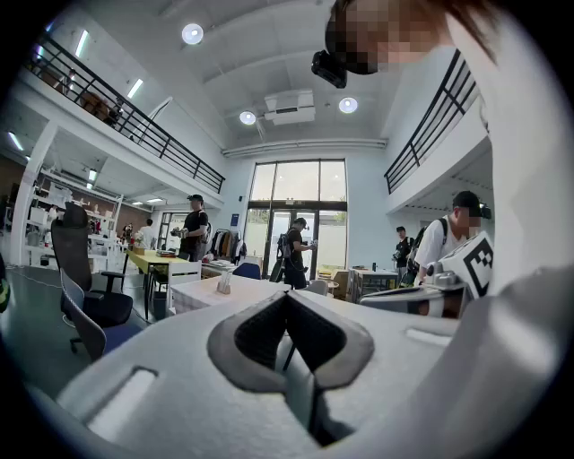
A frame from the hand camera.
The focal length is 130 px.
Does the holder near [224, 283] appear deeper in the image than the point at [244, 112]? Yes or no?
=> No
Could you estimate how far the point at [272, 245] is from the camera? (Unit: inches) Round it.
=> About 180 inches
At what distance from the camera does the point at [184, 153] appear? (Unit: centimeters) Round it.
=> About 329 centimeters
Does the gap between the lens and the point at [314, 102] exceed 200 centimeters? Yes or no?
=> Yes
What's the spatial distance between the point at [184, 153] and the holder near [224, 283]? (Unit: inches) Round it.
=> About 178 inches
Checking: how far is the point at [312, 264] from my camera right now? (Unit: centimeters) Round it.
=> About 414 centimeters
